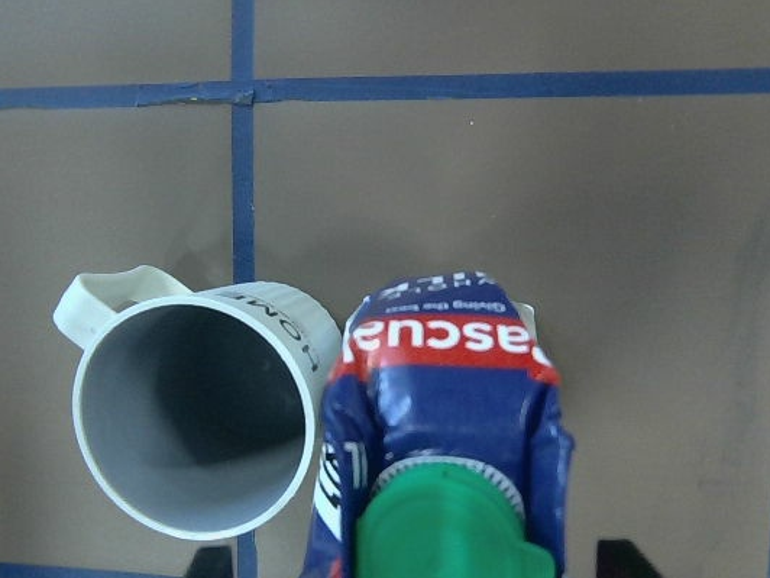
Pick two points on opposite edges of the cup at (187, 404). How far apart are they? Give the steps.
True size ≈ 8.0 cm
Endpoints: (170, 534), (202, 291)
Size in pixels = √((202 − 170)² + (534 − 291)²) = 245 px
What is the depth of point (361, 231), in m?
0.298
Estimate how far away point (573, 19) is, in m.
0.274
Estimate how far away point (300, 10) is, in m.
0.288
